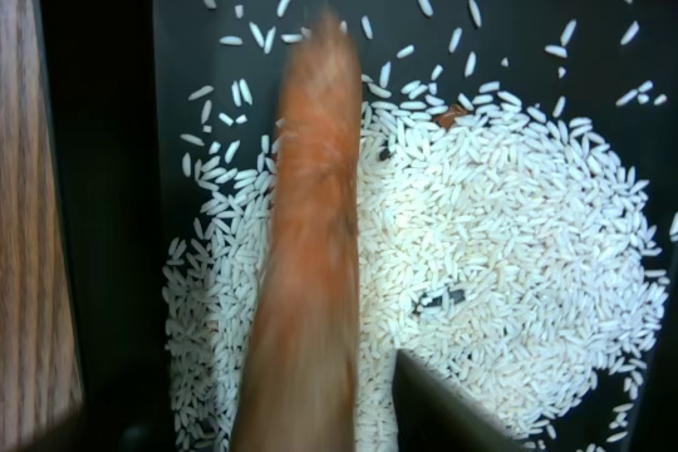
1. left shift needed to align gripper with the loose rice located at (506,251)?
No.
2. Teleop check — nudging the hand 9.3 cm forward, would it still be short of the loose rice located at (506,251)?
No.
